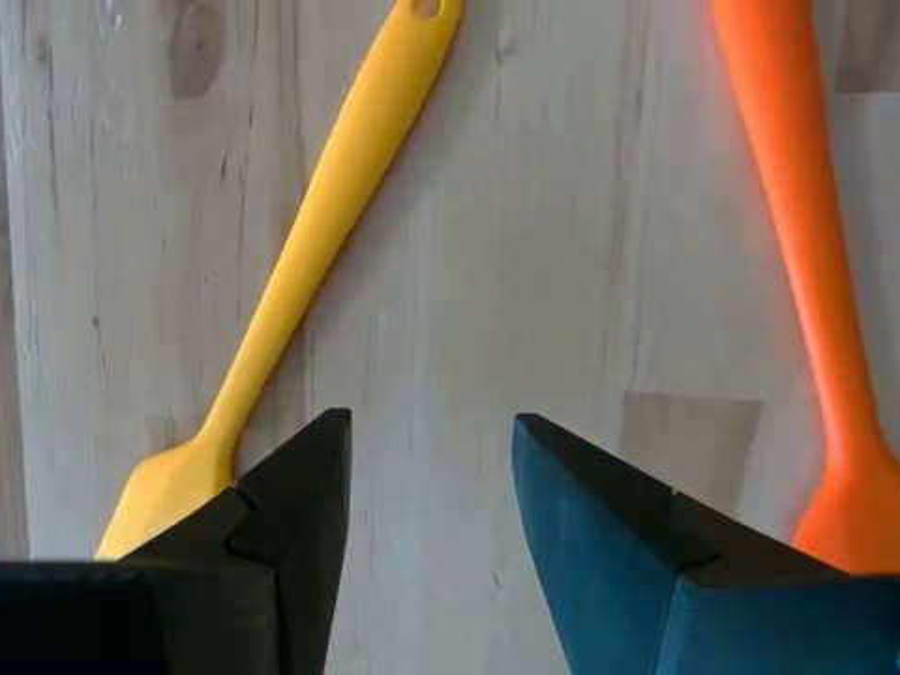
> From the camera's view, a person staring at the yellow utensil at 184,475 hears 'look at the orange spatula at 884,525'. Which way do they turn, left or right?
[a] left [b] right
b
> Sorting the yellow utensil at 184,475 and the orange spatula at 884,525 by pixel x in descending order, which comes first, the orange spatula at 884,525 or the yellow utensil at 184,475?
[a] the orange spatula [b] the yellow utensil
a
